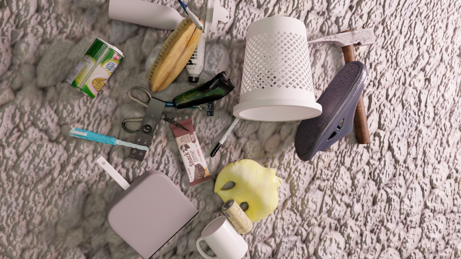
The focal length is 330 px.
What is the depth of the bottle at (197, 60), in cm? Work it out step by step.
Opposite edges: (205, 35), (188, 81)
Physical span across the view ≈ 11.4 cm
Span in the image = √((205 − 188)² + (81 − 35)²) = 49 px
Distance = focal length × physical span ÷ span in the image = 330 × 11.4 ÷ 49 = 76.8 cm
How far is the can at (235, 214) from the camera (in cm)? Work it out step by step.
Opposite edges: (226, 202), (249, 231)
Physical span across the view ≈ 8.9 cm
Span in the image = √((249 − 226)² + (231 − 202)²) = 37 px
Distance = focal length × physical span ÷ span in the image = 330 × 8.9 ÷ 37 = 79.4 cm
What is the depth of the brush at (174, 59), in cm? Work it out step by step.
Opposite edges: (193, 23), (151, 91)
Physical span across the view ≈ 18.0 cm
Span in the image = √((193 − 151)² + (91 − 23)²) = 80 px
Distance = focal length × physical span ÷ span in the image = 330 × 18.0 ÷ 80 = 74.2 cm
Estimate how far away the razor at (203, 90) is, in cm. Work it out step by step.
Opposite edges: (175, 108), (230, 78)
Physical span across the view ≈ 14.5 cm
Span in the image = √((230 − 175)² + (108 − 78)²) = 63 px
Distance = focal length × physical span ÷ span in the image = 330 × 14.5 ÷ 63 = 76.0 cm
